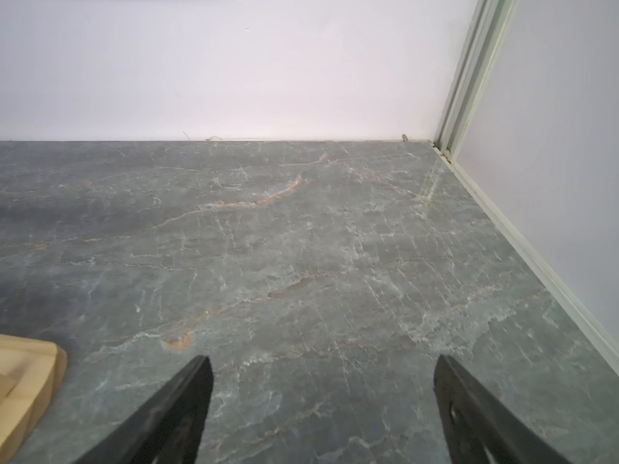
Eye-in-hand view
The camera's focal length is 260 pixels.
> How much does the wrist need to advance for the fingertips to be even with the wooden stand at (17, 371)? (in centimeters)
3.9 centimeters in the pointing direction.
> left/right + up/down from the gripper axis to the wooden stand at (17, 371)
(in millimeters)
Shift 182 millimeters to the left and 55 millimeters down.
